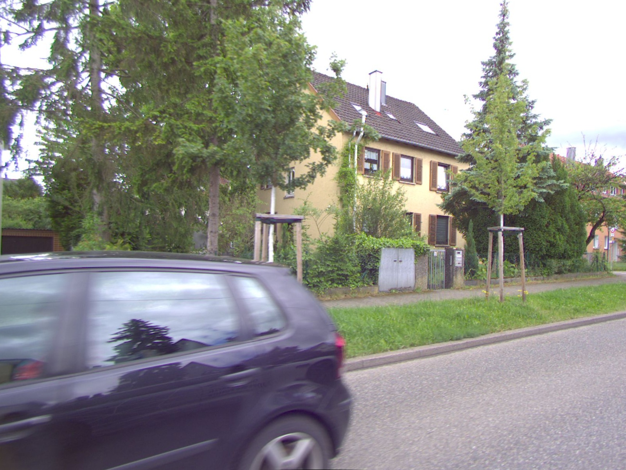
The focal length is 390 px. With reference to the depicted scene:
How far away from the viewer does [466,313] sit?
7.09 m

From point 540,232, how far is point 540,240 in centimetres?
32

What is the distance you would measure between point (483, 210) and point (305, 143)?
1251 cm

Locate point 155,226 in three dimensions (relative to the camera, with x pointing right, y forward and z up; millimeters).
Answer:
(-5255, 13023, 283)

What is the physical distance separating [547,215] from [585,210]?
4290 millimetres

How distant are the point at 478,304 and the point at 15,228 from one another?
90.3 ft

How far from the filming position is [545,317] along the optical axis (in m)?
7.36

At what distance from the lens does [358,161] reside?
59.2 ft

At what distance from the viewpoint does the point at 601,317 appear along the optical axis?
7.88 meters

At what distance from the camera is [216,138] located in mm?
7817

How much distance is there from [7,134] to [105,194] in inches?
105

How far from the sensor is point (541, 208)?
580 inches

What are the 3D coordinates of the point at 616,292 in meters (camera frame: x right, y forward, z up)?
(8.34, 10.38, -1.51)

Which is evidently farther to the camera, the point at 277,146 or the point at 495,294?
the point at 495,294

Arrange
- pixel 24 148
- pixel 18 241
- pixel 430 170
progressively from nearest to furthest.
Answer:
pixel 24 148
pixel 430 170
pixel 18 241

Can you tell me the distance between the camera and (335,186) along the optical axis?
57.6 ft

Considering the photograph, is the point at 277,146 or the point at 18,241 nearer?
the point at 277,146

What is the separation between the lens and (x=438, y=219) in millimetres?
21611

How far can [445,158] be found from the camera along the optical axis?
21587mm

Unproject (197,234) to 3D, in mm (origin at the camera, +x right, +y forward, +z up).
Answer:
(-7896, 26487, 62)

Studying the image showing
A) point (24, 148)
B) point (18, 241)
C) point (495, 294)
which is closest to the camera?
point (495, 294)

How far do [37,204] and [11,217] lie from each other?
7.45 ft

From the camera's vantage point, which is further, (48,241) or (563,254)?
(48,241)
